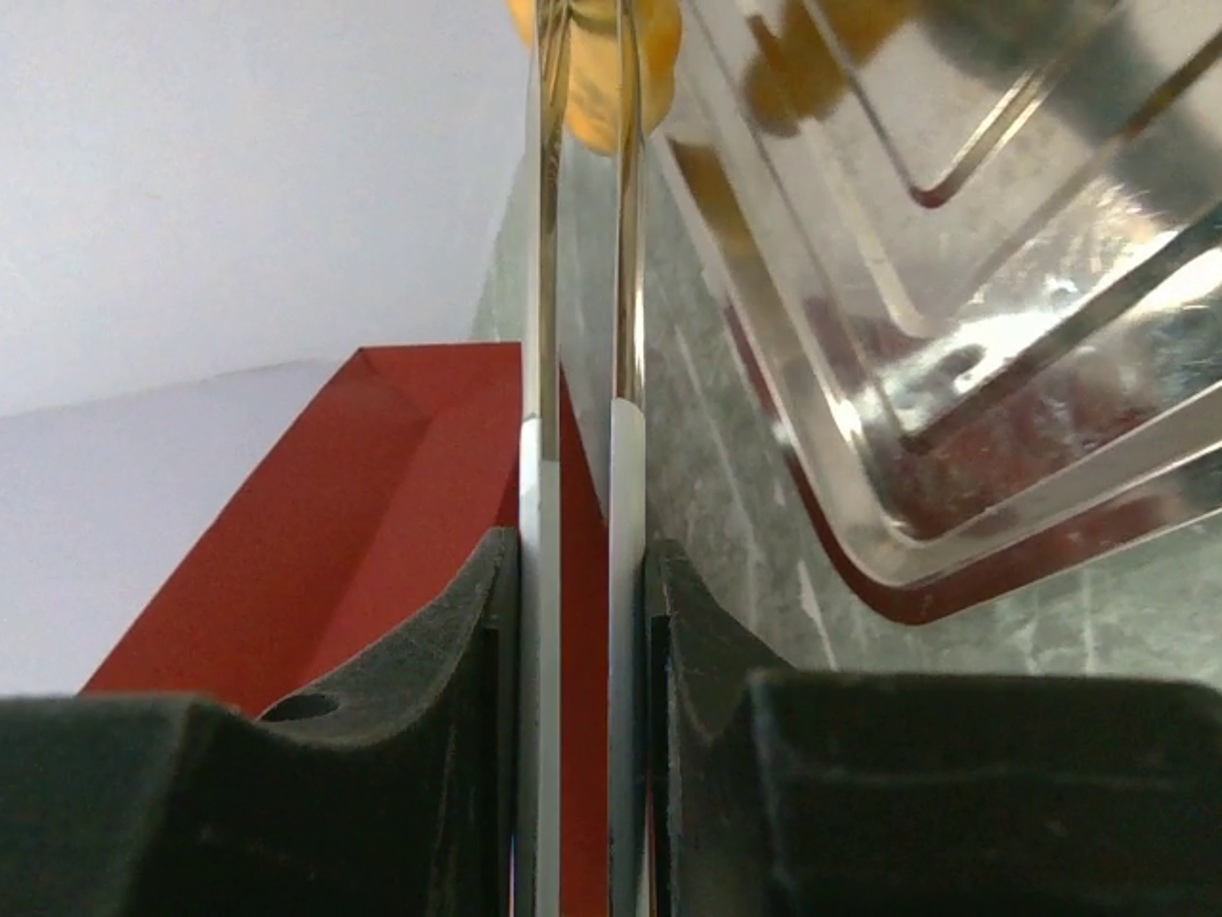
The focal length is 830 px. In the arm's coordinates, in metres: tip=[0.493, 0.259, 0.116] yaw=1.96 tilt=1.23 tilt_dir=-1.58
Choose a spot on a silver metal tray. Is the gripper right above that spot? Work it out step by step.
Silver metal tray: at (1056, 209)
Going straight down, the gripper lands at: (1033, 461)
Error right in the image: about -0.009 m (as if seen from straight overhead; perspective puts the point's pixel right of the landing spot)
Error up in the image: about 0.052 m
Image right, in the arm's axes = (cos(yaw), sin(yaw)) = (cos(1.96), sin(1.96)) = (-0.379, 0.925)
Image up, in the arm's axes = (-sin(yaw), cos(yaw)) = (-0.925, -0.379)
Move = error right * image right + error up * image up = -0.009 * (-0.379, 0.925) + 0.052 * (-0.925, -0.379) = (-0.045, -0.028) m
Target = tip + move = (0.493, 0.259) + (-0.045, -0.028) = (0.448, 0.231) m
Distance to move = sqrt((-0.045)^2 + (-0.028)^2) = 0.053 m
Lined up (within 0.02 m)? 0.053 >= 0.02, so no
